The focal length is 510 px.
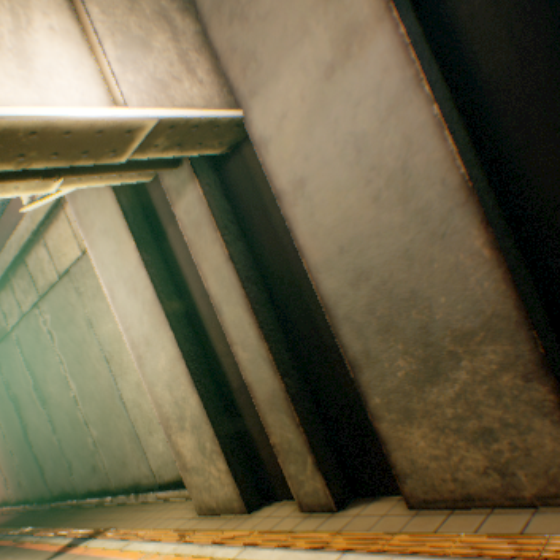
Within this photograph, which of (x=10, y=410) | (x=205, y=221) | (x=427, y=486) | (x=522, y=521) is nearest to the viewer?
(x=522, y=521)

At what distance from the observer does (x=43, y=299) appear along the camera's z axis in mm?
10693

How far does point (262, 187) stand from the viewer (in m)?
5.75

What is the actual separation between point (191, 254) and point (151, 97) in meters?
2.36

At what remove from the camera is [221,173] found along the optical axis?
608 centimetres

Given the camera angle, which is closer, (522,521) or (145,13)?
(522,521)

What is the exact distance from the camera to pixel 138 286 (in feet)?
22.7

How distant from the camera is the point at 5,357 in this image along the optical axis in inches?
511

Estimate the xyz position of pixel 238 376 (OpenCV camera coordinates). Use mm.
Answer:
(-556, 1289, 6546)

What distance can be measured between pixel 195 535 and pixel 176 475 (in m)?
2.65

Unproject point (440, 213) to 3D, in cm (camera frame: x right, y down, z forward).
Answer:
(119, -47, 427)

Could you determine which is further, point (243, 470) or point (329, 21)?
point (243, 470)

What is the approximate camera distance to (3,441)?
14.8m

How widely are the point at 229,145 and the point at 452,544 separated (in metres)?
4.38

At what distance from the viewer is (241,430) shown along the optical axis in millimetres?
6708

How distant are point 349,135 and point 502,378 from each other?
231 cm

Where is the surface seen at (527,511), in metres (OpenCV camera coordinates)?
(1.93, 1.86, 4.13)

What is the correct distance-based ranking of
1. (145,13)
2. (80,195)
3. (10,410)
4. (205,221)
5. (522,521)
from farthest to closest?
(10,410)
(80,195)
(205,221)
(145,13)
(522,521)

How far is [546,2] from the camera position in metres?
4.01

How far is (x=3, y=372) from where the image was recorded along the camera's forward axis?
13313mm

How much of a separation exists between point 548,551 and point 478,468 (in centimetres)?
95

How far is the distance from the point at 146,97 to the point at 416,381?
3451mm

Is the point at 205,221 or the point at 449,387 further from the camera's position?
the point at 205,221
